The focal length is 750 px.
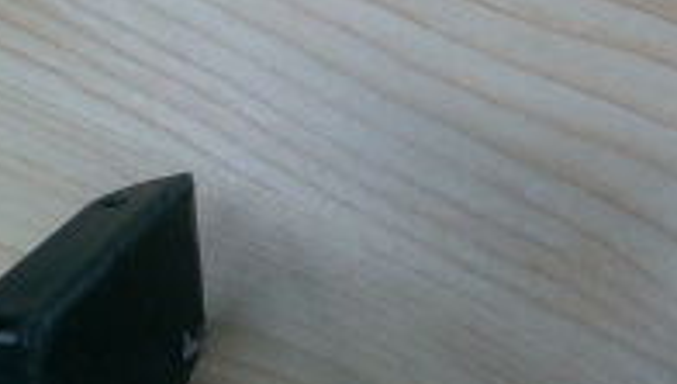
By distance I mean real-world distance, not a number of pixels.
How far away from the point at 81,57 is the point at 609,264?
0.09 meters

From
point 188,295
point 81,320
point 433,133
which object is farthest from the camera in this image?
point 433,133

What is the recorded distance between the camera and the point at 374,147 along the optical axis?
0.12 m

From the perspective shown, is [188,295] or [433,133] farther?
[433,133]

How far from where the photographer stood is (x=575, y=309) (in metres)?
0.10

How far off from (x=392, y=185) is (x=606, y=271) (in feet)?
0.11

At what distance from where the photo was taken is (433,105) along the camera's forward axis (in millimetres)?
118

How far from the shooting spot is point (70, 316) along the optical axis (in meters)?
0.07

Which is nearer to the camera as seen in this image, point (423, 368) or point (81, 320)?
point (81, 320)

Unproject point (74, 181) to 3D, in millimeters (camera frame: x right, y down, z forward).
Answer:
(-39, -2, 119)

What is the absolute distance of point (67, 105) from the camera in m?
0.12

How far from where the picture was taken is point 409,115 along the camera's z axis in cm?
11.7

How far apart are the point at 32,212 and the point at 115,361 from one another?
0.167ft

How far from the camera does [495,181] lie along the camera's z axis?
0.11 m

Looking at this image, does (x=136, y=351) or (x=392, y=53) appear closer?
(x=136, y=351)

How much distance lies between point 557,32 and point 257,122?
0.05 m

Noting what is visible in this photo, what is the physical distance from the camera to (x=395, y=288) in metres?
0.10

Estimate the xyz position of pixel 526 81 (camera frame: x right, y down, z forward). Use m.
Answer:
(0.030, -0.018, 0.118)

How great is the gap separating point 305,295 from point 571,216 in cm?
4.0

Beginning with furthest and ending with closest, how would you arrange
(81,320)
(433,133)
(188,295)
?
(433,133) → (188,295) → (81,320)

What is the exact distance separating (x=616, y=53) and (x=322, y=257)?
0.190 ft

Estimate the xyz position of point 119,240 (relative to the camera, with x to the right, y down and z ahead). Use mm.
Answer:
(-21, 5, 77)

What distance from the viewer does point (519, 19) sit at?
12.3 centimetres
